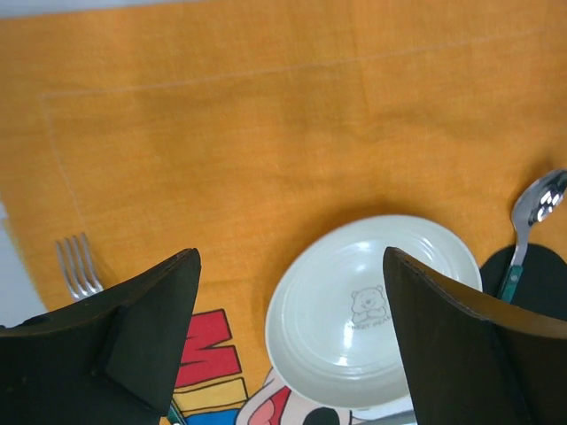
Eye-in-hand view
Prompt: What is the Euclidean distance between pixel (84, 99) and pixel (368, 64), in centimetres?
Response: 20.4 centimetres

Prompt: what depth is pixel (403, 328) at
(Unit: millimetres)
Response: 123 millimetres

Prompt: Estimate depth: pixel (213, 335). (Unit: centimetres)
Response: 31.0 centimetres

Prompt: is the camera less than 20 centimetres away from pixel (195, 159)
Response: No

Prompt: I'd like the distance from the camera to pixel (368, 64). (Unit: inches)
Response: 10.1 inches

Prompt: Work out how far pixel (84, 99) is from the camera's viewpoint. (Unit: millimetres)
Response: 235 millimetres

